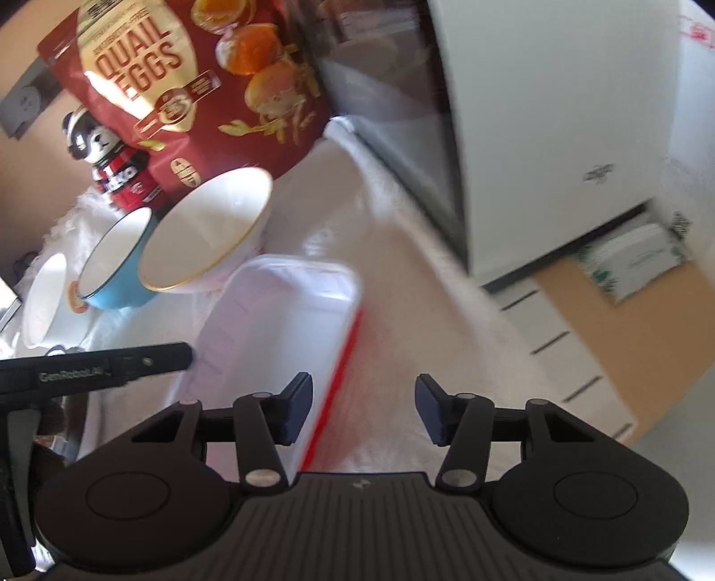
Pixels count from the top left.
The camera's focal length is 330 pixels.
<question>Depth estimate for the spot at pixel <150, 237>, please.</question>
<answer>296 millimetres</answer>
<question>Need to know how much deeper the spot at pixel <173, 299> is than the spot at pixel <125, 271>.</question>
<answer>46 millimetres</answer>
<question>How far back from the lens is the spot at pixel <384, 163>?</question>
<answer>287 millimetres</answer>
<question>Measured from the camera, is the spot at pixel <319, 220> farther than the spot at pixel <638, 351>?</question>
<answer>Yes</answer>
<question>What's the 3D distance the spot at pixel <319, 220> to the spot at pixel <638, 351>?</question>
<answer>301 millimetres</answer>
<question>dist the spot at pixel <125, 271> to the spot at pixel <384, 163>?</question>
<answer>286 millimetres</answer>
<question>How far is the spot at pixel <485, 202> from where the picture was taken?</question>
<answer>158 millimetres</answer>
